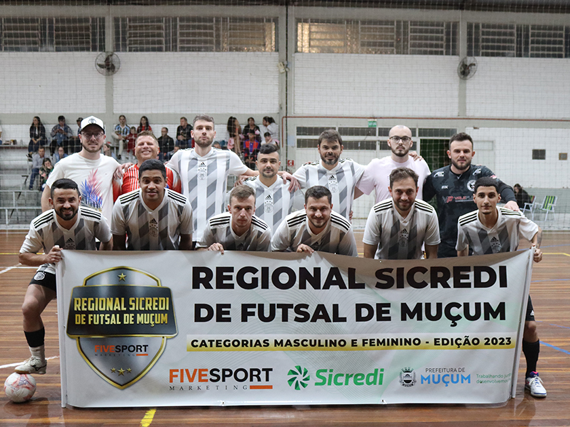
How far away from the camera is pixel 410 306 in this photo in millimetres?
3538

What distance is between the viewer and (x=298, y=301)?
3530 mm

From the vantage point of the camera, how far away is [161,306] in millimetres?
3508

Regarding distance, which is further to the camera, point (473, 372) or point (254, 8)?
point (254, 8)

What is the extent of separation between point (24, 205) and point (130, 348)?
49.2 feet

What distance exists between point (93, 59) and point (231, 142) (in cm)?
555

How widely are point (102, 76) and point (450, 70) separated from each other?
466 inches

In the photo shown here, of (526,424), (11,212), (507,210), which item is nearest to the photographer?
(526,424)

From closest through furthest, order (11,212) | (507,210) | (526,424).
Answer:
(526,424) → (507,210) → (11,212)

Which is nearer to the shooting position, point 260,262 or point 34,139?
point 260,262

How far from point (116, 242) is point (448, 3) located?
17.1 metres

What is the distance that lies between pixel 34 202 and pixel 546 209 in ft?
53.6

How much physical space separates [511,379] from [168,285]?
8.01 feet

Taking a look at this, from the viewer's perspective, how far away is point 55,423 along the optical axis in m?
3.25

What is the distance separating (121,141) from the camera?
16.9 metres

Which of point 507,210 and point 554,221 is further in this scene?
point 554,221

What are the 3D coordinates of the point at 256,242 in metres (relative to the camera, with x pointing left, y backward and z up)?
(0.21, -3.91, -0.22)

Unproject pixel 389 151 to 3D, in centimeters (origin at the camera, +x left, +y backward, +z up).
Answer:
(-359, -1788, 214)

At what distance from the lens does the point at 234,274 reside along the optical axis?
139 inches

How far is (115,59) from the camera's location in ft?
57.2

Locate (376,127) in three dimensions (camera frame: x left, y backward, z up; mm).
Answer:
(-3151, -17816, 2962)

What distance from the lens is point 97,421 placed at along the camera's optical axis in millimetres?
3281

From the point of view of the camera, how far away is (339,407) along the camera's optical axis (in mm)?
3517
